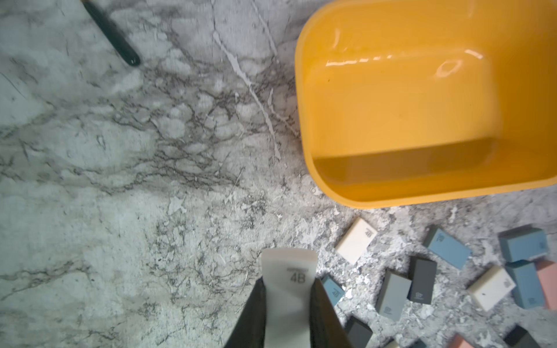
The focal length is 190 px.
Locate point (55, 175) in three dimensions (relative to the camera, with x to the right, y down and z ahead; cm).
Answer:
(-25.2, -0.3, 21.4)

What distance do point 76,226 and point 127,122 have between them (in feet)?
0.40

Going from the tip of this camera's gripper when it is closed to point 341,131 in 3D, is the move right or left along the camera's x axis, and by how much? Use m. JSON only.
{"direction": "right", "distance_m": 0.063}

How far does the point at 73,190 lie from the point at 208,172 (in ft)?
0.49

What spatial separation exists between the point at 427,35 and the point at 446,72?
0.04 metres

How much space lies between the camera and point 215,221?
21.6cm

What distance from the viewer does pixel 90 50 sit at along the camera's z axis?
0.21 metres

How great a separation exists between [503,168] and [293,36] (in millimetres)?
257

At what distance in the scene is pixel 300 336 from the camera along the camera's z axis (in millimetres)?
80

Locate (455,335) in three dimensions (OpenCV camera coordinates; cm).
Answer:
(19.2, 16.7, 21.9)

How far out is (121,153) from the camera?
8.48 inches

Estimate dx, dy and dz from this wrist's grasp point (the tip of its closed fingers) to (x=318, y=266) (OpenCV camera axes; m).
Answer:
(0.038, 0.043, 0.123)

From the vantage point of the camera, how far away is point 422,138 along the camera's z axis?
219 mm

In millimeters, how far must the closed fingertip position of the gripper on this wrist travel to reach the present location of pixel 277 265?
24

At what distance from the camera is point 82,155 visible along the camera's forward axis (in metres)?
0.21

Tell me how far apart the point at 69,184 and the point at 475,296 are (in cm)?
46.2

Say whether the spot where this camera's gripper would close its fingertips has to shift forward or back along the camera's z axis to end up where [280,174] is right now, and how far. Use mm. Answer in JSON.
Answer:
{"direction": "forward", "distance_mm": 123}

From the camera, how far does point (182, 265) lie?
0.706 feet

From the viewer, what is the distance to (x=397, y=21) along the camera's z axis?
0.20 metres

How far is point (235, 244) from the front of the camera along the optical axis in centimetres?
21.6

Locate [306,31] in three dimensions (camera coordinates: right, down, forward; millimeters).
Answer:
(17, -111, 157)

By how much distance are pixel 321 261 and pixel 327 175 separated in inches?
3.54
